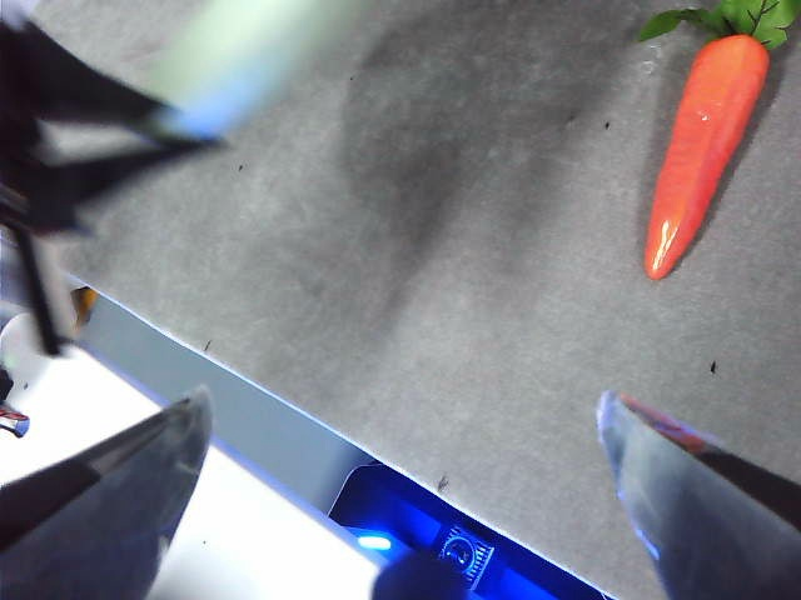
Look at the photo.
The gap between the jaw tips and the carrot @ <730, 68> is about 11.2 in.
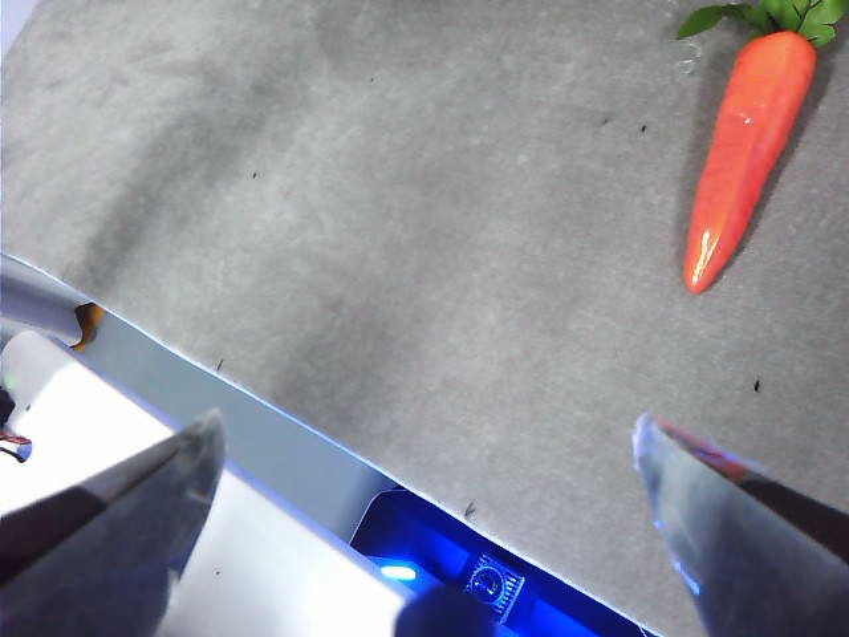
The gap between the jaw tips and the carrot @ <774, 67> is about 11.2 in.
